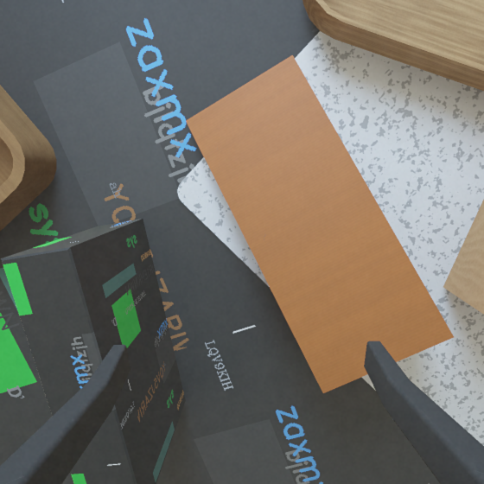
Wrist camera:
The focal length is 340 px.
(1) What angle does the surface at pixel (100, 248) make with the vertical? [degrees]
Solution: 0
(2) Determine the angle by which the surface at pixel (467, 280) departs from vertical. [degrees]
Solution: 0
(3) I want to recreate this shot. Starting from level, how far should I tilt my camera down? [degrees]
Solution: 77
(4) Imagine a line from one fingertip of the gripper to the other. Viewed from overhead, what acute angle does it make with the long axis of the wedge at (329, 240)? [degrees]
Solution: 62
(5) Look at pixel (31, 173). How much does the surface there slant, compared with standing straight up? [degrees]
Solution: 0
